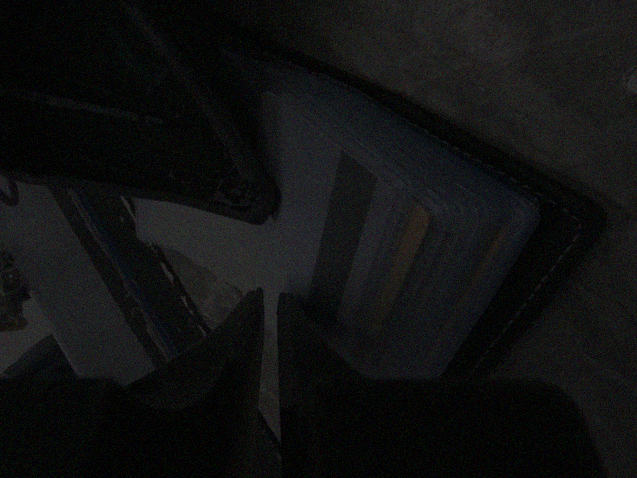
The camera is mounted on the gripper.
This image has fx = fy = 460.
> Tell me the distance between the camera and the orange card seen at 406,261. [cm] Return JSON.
{"value_cm": 11.0}
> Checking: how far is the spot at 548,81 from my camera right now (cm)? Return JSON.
{"value_cm": 9.4}
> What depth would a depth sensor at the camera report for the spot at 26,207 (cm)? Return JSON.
{"value_cm": 45.4}
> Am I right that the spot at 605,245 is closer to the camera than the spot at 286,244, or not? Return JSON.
{"value": true}
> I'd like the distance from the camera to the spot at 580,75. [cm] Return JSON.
{"value_cm": 9.0}
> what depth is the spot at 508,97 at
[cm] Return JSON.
{"value_cm": 10.0}
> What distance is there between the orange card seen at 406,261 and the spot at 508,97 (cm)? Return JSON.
{"value_cm": 4.2}
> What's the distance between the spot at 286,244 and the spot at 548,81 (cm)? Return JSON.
{"value_cm": 8.1}
